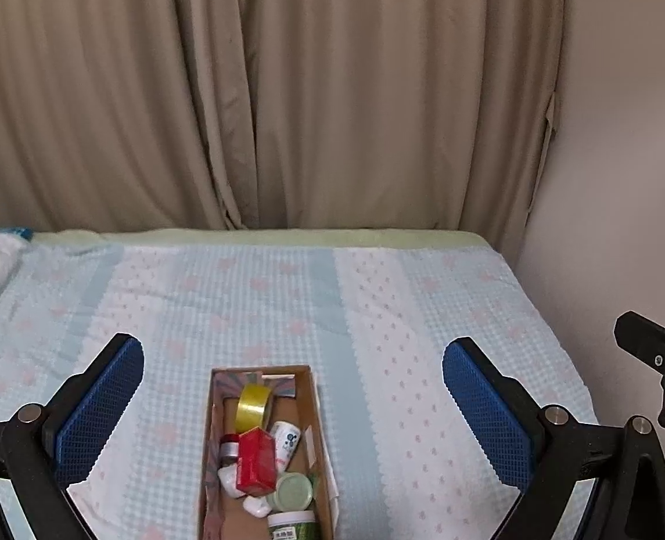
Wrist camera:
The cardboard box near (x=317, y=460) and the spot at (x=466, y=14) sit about 105 cm from each other.
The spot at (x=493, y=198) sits 108 cm from the camera.
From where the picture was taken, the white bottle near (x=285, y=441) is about 57 cm away.
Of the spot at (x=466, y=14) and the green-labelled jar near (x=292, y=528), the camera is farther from the spot at (x=466, y=14).
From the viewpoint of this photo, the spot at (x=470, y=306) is 93 cm away.
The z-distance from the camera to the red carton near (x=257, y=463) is 51 cm.
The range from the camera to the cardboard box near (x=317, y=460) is 53 cm.
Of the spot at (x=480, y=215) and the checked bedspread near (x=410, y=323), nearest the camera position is the checked bedspread near (x=410, y=323).
